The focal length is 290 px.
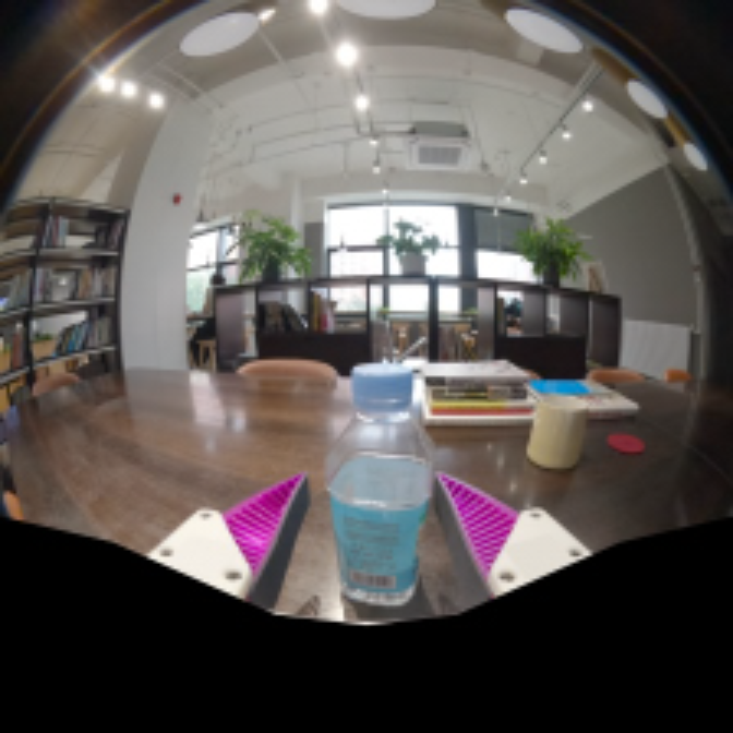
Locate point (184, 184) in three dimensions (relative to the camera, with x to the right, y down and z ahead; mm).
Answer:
(-2063, -2042, 2206)

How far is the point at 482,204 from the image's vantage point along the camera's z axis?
5.21 meters

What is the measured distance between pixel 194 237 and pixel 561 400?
7.84 m

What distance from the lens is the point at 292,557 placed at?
0.660ft

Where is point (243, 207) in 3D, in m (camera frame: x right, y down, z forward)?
(-2.797, -3.570, 5.315)

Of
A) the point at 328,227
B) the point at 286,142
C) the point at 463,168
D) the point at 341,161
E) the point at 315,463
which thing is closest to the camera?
the point at 315,463

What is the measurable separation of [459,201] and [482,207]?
544 millimetres

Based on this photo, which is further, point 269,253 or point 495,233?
point 495,233

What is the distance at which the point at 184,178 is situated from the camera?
216.6 centimetres

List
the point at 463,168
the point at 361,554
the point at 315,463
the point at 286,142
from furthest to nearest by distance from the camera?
the point at 286,142 → the point at 463,168 → the point at 315,463 → the point at 361,554

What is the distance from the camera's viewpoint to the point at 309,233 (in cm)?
582.1

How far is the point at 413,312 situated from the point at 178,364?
4.39 m

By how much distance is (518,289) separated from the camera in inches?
64.95

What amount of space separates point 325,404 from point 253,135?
16.086 feet

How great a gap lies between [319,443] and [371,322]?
4.280 feet

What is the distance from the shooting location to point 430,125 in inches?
95.93

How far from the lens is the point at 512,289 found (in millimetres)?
1680

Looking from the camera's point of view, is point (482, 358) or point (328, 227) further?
point (328, 227)

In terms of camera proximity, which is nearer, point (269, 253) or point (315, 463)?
point (315, 463)

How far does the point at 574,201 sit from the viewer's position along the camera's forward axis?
3580mm

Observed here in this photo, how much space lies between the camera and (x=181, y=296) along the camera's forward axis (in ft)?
8.28

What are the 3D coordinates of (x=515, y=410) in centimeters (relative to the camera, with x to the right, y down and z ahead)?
(29.4, 9.0, 51.1)

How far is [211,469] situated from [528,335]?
67.71 inches
